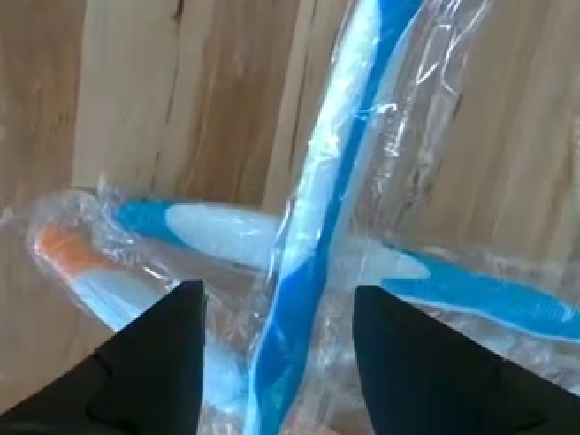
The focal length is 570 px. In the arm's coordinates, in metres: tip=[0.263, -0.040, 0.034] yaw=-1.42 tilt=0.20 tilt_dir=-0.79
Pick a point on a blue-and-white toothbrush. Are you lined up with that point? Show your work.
Blue-and-white toothbrush: pixel (342, 163)
Spot straight below the gripper: (275, 308)
Error right in the picture ≈ 0.013 m
Error up in the picture ≈ 0.028 m
Picture right, in the arm's axes = (cos(yaw), sin(yaw)) = (cos(-1.42), sin(-1.42)) = (0.150, -0.989)
Picture up, in the arm's axes = (-sin(yaw), cos(yaw)) = (0.989, 0.150)
Move = error right × picture right + error up × picture up = 0.013 × (0.150, -0.989) + 0.028 × (0.989, 0.150) = (0.030, -0.009) m
Target = tip + move = (0.263, -0.040) + (0.030, -0.009) = (0.293, -0.049) m
Length of the move = √(0.030² + (-0.009)²) = 0.031 m
Lined up (within 0.02 m)? 0.031 ≥ 0.02, so no
